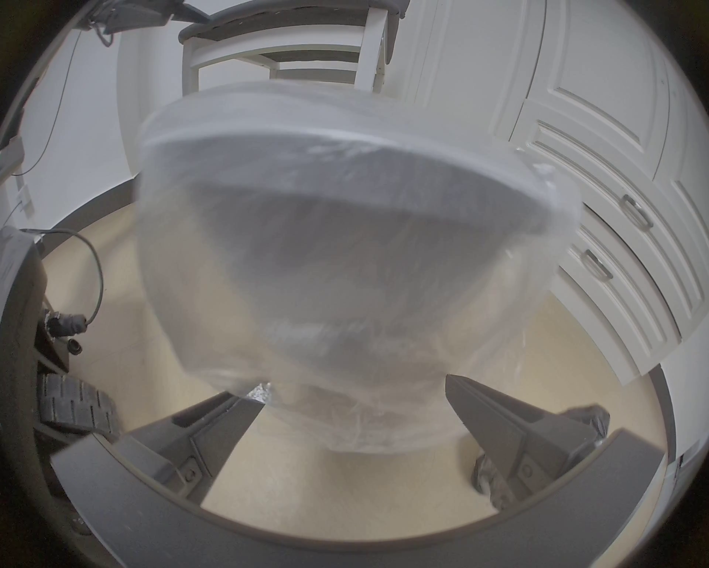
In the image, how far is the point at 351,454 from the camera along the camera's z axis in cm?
16.4

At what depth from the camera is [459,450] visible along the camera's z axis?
0.556 ft
